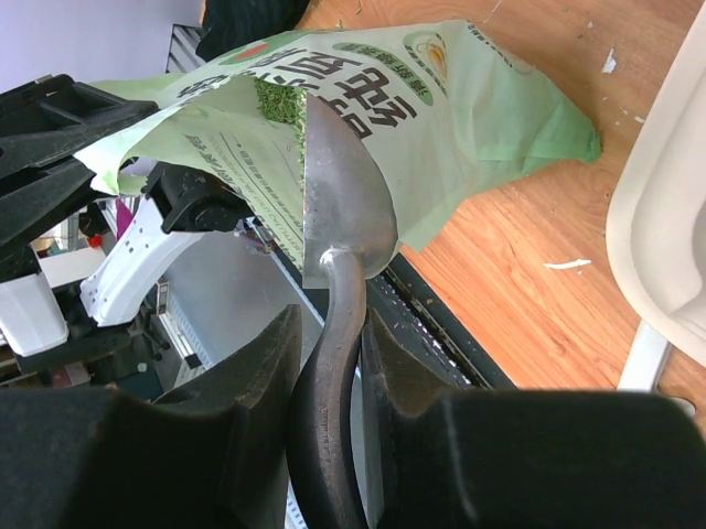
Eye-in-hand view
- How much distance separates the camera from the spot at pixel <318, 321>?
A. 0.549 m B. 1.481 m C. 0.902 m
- A
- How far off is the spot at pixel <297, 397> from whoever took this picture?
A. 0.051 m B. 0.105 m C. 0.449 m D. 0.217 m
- B
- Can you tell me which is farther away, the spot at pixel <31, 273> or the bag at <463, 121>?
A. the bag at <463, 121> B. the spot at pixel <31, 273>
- B
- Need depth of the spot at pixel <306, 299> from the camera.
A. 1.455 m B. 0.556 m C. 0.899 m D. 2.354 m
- B
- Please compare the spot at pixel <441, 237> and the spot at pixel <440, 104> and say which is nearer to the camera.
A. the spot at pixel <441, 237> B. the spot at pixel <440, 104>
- B
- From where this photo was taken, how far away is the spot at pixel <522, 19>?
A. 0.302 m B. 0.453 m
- A
